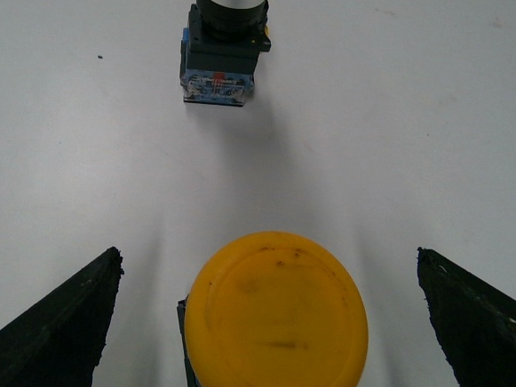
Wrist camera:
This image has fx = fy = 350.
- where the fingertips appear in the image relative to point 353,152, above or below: below
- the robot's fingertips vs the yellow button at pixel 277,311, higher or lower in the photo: higher
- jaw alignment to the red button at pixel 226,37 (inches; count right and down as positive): [-0.4, -1.9]
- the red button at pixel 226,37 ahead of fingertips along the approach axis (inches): 3.2
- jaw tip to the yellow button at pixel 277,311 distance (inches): 1.3
